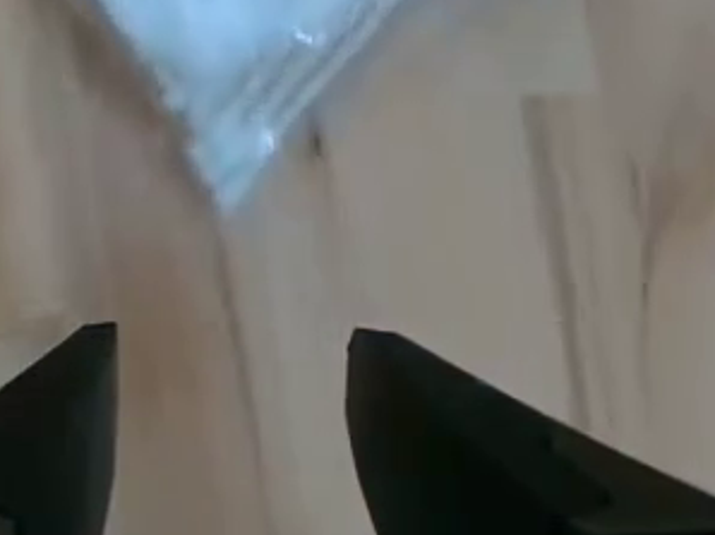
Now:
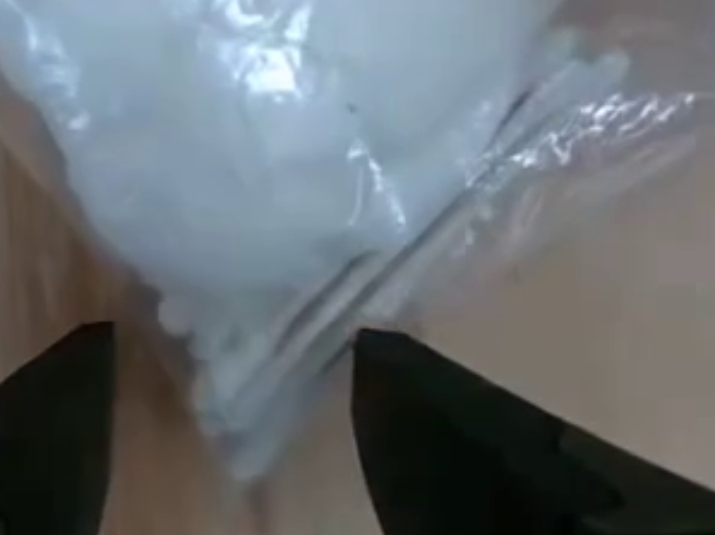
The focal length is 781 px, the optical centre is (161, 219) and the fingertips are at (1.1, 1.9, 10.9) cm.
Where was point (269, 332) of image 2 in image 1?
[238, 105]
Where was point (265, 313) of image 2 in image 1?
[235, 89]
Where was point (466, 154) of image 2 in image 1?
out of view
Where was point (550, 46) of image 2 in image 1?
out of view
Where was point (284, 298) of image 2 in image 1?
[245, 79]
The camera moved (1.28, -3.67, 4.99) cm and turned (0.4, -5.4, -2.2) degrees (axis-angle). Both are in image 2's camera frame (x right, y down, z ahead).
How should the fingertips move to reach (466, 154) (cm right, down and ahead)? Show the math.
Same point in image 1: out of view, so can't triangulate
Depth ≈ 9.4 cm
Right of the camera = (x - centre x) × depth / focal length = (466 - 161) × 9.4 / 781 = 3.7 cm
Down from the camera = (y - centre y) × depth / focal length = (154 - 219) × 9.4 / 781 = -0.8 cm
Offset = (right, down, depth) - fingertips = (3.7, -0.8, 9.4) - (1.1, 1.9, 10.9) = (2.6, -2.7, -1.5) cm
Is that point where the fingertips would close? no
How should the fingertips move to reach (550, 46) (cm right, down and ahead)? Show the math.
Same point in image 1: out of view, so can't triangulate
Depth ≈ 10.5 cm
Right of the camera = (x - centre x) × depth / focal length = (550 - 161) × 10.5 / 781 = 5.2 cm
Down from the camera = (y - centre y) × depth / focal length = (46 - 219) × 10.5 / 781 = -2.3 cm
Offset = (right, down, depth) - fingertips = (5.2, -2.3, 10.5) - (1.1, 1.9, 10.9) = (4.1, -4.2, -0.4) cm
Is that point where the fingertips would close? no
